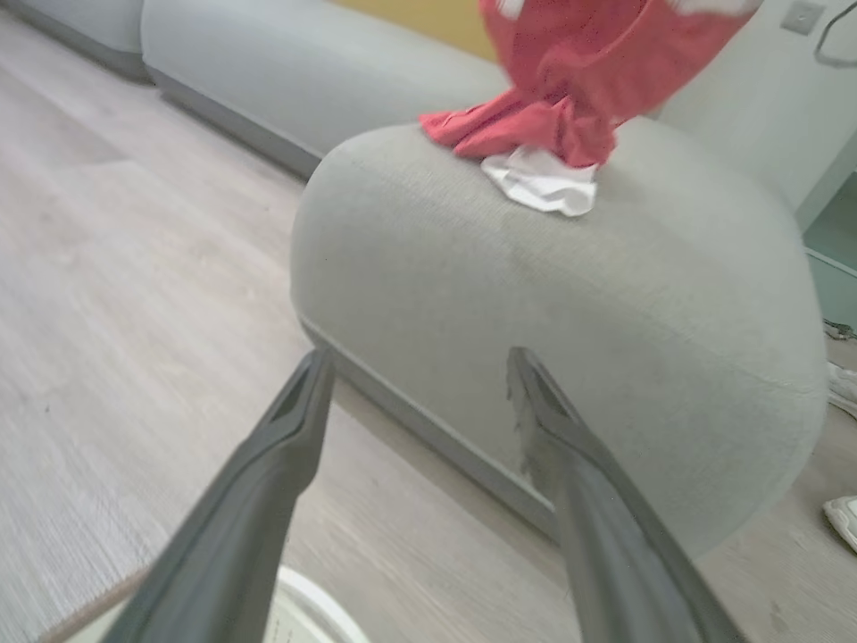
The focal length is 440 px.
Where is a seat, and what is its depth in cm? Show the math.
Pixel: (544, 303)
Endpoints: (339, 144), (804, 462)
Size in the image = √((804 − 339)² + (462 − 144)²) = 563 px
True size ≈ 54.7 cm
Depth = focal length × true size / size in the image = 440 × 54.7 / 563 = 42.7 cm
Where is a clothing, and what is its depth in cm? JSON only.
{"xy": [570, 98], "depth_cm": 42.6}
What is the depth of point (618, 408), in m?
0.381
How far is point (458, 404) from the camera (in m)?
0.478
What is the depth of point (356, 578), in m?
0.465
